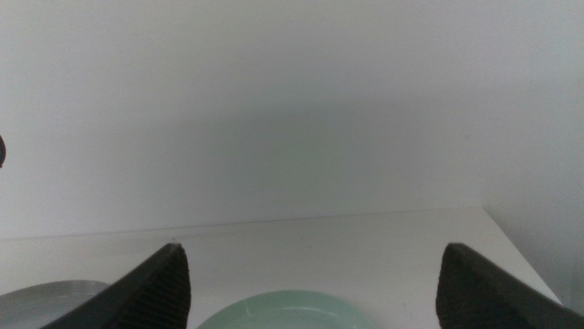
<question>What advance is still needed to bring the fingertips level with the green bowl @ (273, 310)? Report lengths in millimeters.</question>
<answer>Approximately 260 mm</answer>
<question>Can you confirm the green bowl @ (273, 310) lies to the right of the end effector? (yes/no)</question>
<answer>No</answer>
